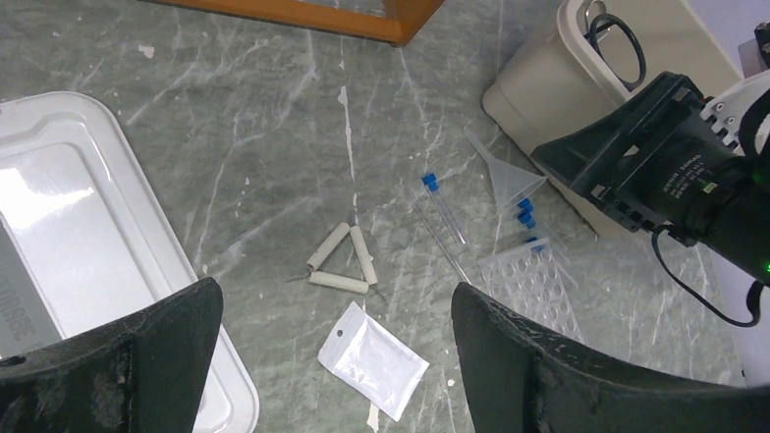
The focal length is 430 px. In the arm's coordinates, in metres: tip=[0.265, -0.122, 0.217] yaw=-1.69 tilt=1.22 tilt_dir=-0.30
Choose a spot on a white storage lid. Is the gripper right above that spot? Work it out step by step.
White storage lid: pixel (36, 159)
Where the gripper would land: (229, 328)
Error right in the picture ≈ -0.144 m
Error up in the picture ≈ 0.108 m
Picture right, in the arm's axes = (cos(yaw), sin(yaw)) = (cos(-1.69), sin(-1.69)) = (-0.119, -0.993)
Picture up, in the arm's axes = (-sin(yaw), cos(yaw)) = (0.993, -0.119)
Move = error right × picture right + error up × picture up = -0.144 × (-0.119, -0.993) + 0.108 × (0.993, -0.119) = (0.124, 0.130) m
Goal = tip + move = (0.265, -0.122) + (0.124, 0.130) = (0.389, 0.008) m
Distance to move = √(0.124² + 0.130²) = 0.180 m
Lined up (within 0.02 m)? 0.180 ≥ 0.02, so no
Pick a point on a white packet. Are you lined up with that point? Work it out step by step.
White packet: pixel (363, 353)
Where the gripper would land: (229, 328)
Error right in the picture ≈ 0.114 m
Error up in the picture ≈ -0.017 m
Picture right, in the arm's axes = (cos(yaw), sin(yaw)) = (cos(-1.69), sin(-1.69)) = (-0.119, -0.993)
Picture up, in the arm's axes = (-sin(yaw), cos(yaw)) = (0.993, -0.119)
Move = error right × picture right + error up × picture up = 0.114 × (-0.119, -0.993) + (-0.017) × (0.993, -0.119) = (-0.030, -0.111) m
Goal = tip + move = (0.265, -0.122) + (-0.030, -0.111) = (0.235, -0.233) m
Distance to move = √((-0.030)² + (-0.111)²) = 0.115 m
Lined up (within 0.02 m)? 0.115 ≥ 0.02, so no
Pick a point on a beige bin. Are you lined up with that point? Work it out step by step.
Beige bin: pixel (557, 88)
Where the gripper would land: (229, 328)
Error right in the picture ≈ 0.272 m
Error up in the picture ≈ 0.233 m
Picture right, in the arm's axes = (cos(yaw), sin(yaw)) = (cos(-1.69), sin(-1.69)) = (-0.119, -0.993)
Picture up, in the arm's axes = (-sin(yaw), cos(yaw)) = (0.993, -0.119)
Move = error right × picture right + error up × picture up = 0.272 × (-0.119, -0.993) + 0.233 × (0.993, -0.119) = (0.199, -0.298) m
Goal = tip + move = (0.265, -0.122) + (0.199, -0.298) = (0.464, -0.420) m
Distance to move = √(0.199² + (-0.298)²) = 0.358 m
Lined up (within 0.02 m)? 0.358 ≥ 0.02, so no
